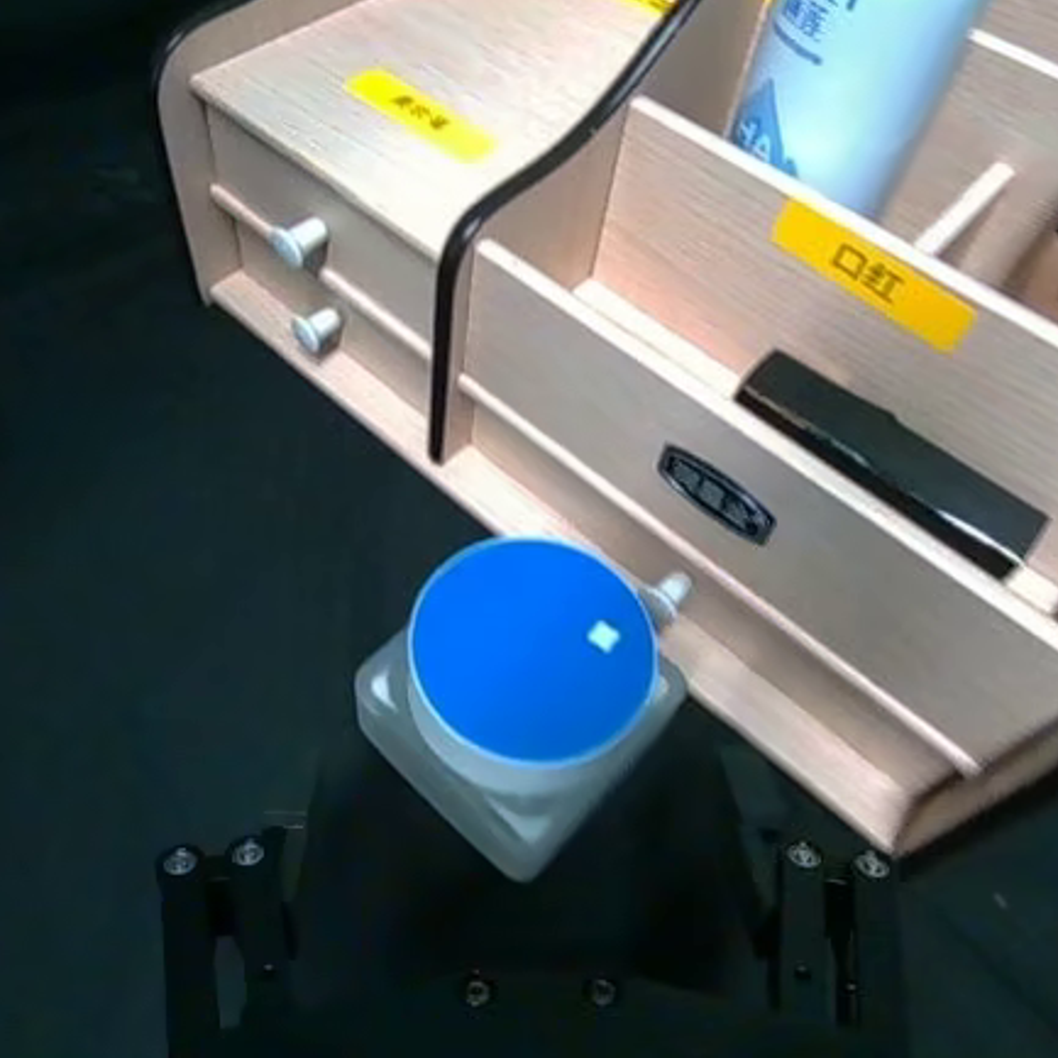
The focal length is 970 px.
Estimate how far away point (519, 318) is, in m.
0.231
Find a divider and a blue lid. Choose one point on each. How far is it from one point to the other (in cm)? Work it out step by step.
Divider: pixel (1025, 399), depth ≈ 21.1 cm
Blue lid: pixel (531, 641), depth ≈ 20.7 cm
Difference across the image ≈ 12.1 cm
Depth difference = 21.1 − 20.7 = 0.4 cm
Total distance = √(difference across the image² + depth difference²) = √(12.1² + 0.4²) = 12.1 cm
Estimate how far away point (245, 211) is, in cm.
29.8
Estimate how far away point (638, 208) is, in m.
0.260
